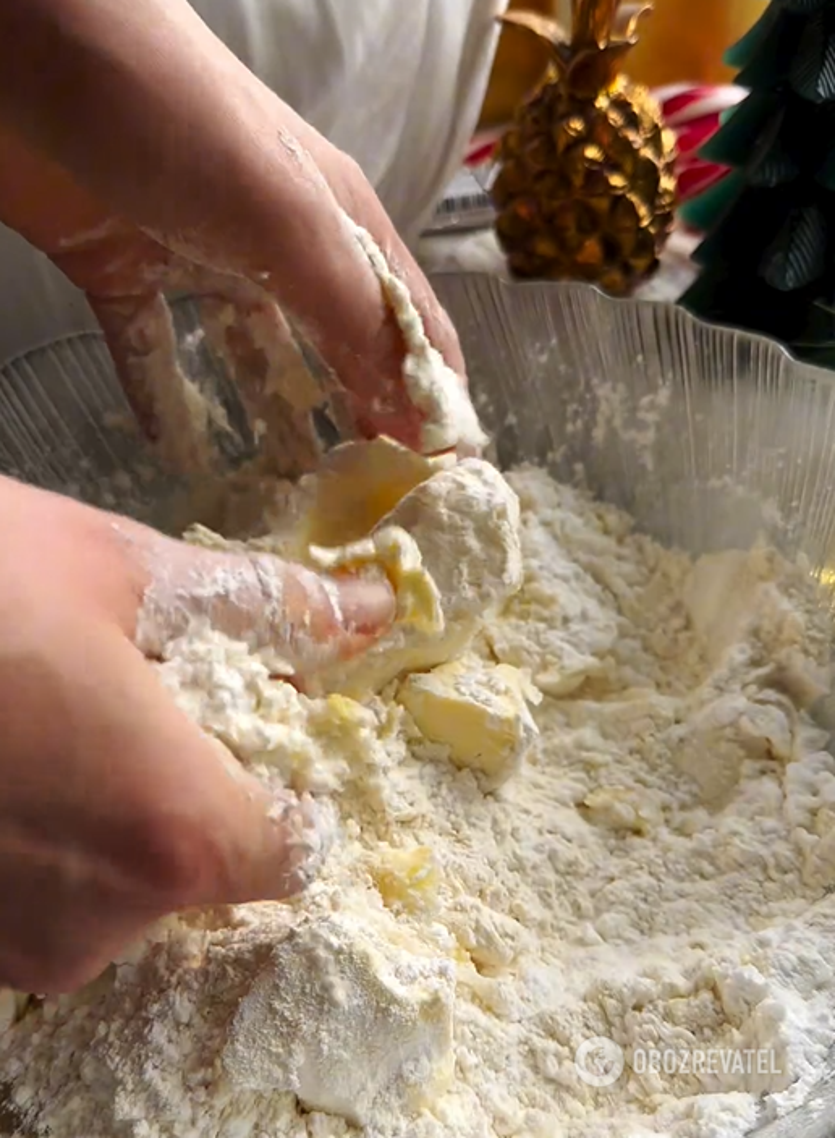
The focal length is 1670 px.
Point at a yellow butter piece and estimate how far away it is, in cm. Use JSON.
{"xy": [363, 489], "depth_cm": 40.2}
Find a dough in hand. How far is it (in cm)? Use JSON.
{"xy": [439, 575], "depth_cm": 37.1}
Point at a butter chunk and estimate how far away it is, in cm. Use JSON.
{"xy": [347, 1020], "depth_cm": 31.4}
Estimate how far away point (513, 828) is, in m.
0.369
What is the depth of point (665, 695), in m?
0.405
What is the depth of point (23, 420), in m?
0.444
